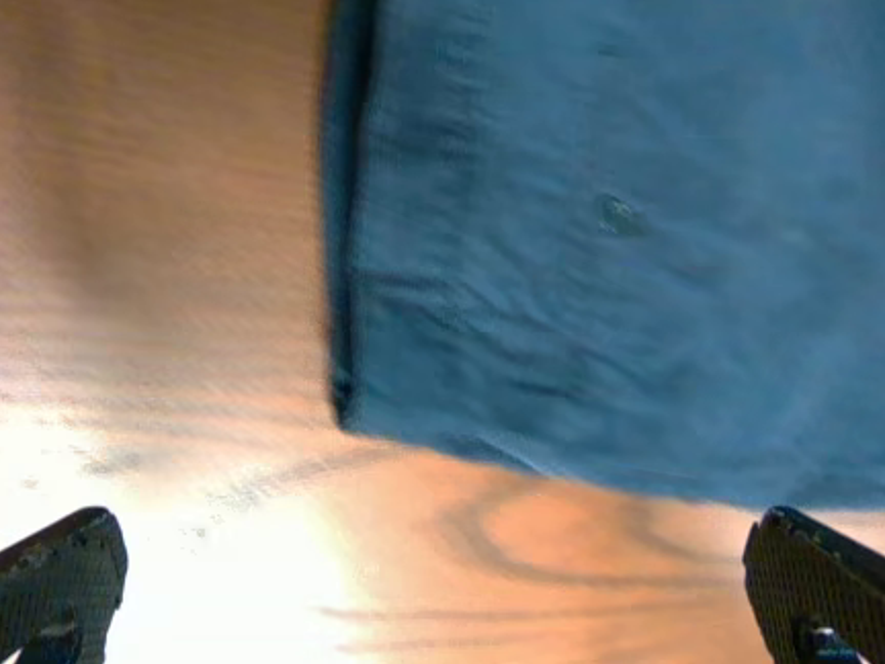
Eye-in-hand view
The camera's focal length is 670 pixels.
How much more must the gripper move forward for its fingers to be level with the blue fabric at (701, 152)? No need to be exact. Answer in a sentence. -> The along-axis distance from the fingertips to the blue fabric at (701, 152) works out to 25cm.
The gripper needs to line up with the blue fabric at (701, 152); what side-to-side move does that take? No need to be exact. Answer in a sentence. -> To line the gripper up with the blue fabric at (701, 152), it needs to move 13cm to the right.
